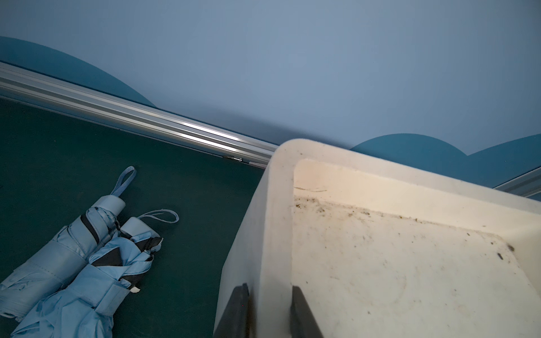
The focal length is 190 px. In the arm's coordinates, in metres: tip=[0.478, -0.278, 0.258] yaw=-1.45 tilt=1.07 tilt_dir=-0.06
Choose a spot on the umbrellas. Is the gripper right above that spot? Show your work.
Umbrellas: pixel (59, 257)
Where the gripper would land: (267, 291)
Offset right in the image ≈ -0.203 m
Offset up in the image ≈ 0.046 m
Image right, in the arm's axes = (cos(yaw), sin(yaw)) = (cos(-1.45), sin(-1.45)) = (0.121, -0.993)
Image up, in the arm's axes = (-sin(yaw), cos(yaw)) = (0.993, 0.121)
Move = offset right × image right + offset up × image up = -0.203 × (0.121, -0.993) + 0.046 × (0.993, 0.121) = (0.021, 0.207) m
Target = tip + move = (0.478, -0.278) + (0.021, 0.207) = (0.499, -0.071) m
Distance to move = √(0.021² + 0.207²) = 0.208 m
Lined up (within 0.02 m)? 0.208 ≥ 0.02, so no
